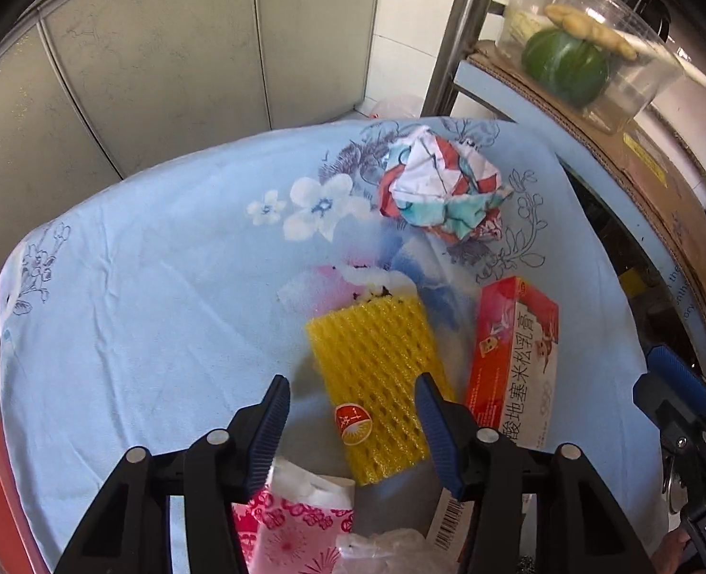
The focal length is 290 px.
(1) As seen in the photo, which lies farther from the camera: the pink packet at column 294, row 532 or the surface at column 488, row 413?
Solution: The surface at column 488, row 413.
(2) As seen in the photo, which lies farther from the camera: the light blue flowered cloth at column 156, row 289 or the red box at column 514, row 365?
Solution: The light blue flowered cloth.
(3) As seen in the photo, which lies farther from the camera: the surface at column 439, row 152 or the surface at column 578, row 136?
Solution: The surface at column 578, row 136.
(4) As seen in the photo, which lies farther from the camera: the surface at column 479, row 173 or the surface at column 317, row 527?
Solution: The surface at column 479, row 173.
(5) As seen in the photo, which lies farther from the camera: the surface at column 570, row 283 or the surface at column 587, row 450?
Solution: The surface at column 570, row 283.
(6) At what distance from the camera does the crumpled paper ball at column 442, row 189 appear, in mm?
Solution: 133 mm.
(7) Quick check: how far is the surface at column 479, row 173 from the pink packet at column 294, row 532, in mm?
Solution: 174 mm.
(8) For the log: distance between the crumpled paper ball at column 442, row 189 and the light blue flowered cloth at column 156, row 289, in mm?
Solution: 161 mm.
